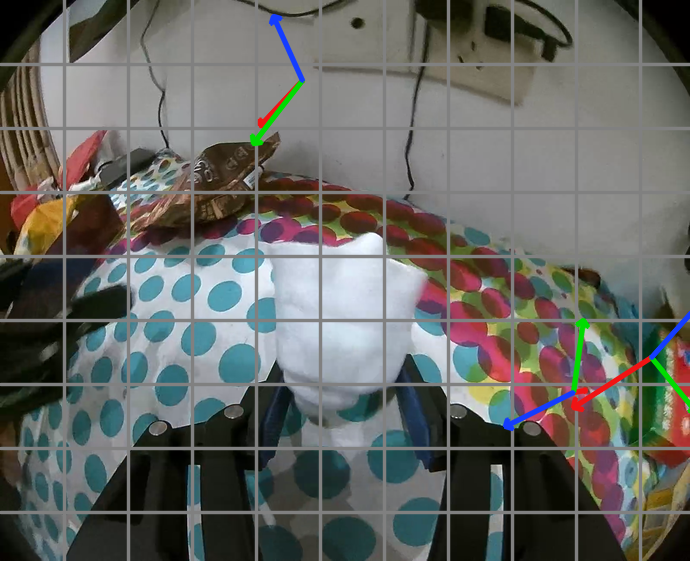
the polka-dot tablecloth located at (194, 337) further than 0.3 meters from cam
No
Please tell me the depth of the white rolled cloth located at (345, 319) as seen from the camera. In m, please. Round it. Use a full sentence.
In this image, the depth of the white rolled cloth located at (345, 319) is roughly 0.09 meters.
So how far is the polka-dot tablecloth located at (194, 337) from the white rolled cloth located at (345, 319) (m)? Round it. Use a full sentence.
Measured point to point, the polka-dot tablecloth located at (194, 337) and the white rolled cloth located at (345, 319) are 0.10 meters apart.
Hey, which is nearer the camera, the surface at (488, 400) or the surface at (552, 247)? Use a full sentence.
For the surface at (488, 400) versus the surface at (552, 247), closer to the camera is the surface at (488, 400).
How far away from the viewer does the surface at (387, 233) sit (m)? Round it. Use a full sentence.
The depth of the surface at (387, 233) is 0.20 meters.
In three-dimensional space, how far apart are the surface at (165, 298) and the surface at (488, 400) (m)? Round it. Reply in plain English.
Straight-line distance, the surface at (165, 298) to the surface at (488, 400): 0.21 meters.
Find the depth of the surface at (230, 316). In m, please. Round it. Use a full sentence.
The surface at (230, 316) appears at a camera distance of 0.15 meters.
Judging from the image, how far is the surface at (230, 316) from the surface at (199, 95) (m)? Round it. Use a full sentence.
The vector from the surface at (230, 316) to the surface at (199, 95) has a length of 0.30 meters.
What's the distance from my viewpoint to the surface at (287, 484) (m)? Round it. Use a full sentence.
The z-distance from the camera to the surface at (287, 484) is 0.09 meters.
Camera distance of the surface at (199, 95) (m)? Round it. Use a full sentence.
The scene depth at the surface at (199, 95) is 0.23 meters.
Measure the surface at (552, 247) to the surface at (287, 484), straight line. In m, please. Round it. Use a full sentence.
The actual distance between the surface at (552, 247) and the surface at (287, 484) is close to 0.26 meters.
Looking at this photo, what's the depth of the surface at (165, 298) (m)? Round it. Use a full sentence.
The surface at (165, 298) has a depth from the camera of 0.16 meters.
